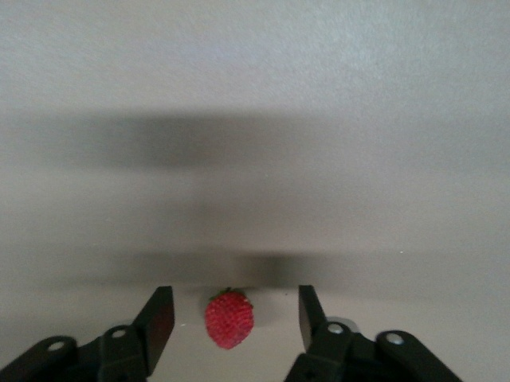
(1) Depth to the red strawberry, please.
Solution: 18.9 cm.
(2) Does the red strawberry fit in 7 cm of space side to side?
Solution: Yes.
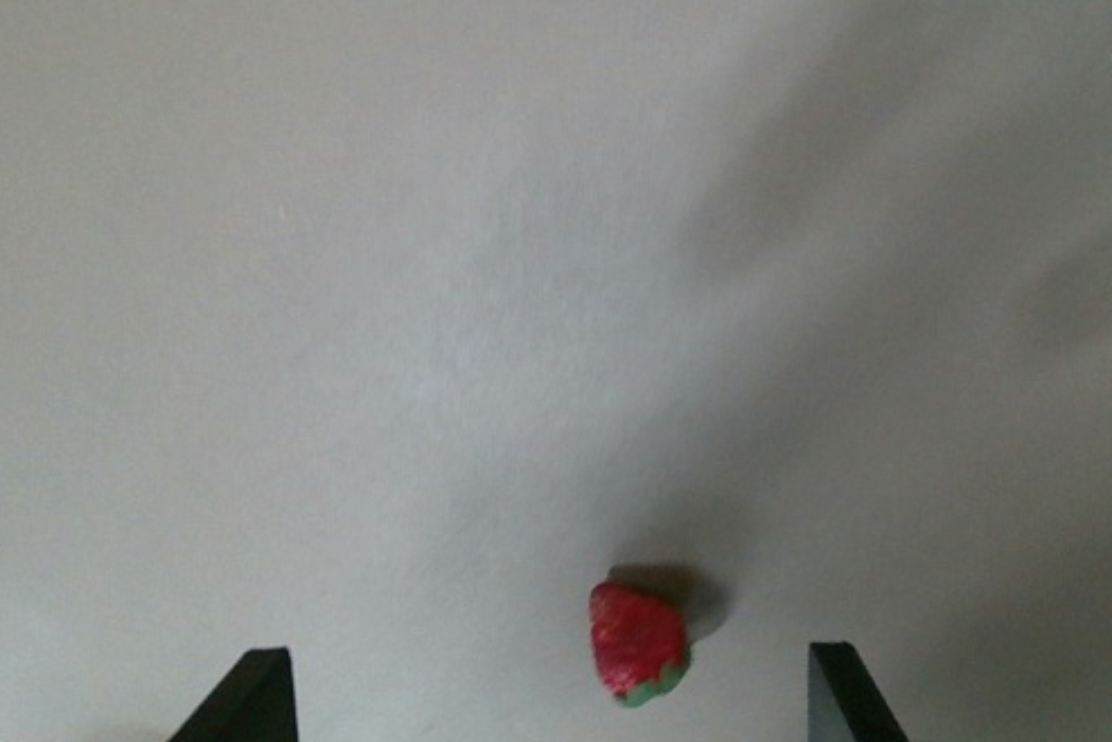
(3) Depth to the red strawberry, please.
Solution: 26.4 cm.
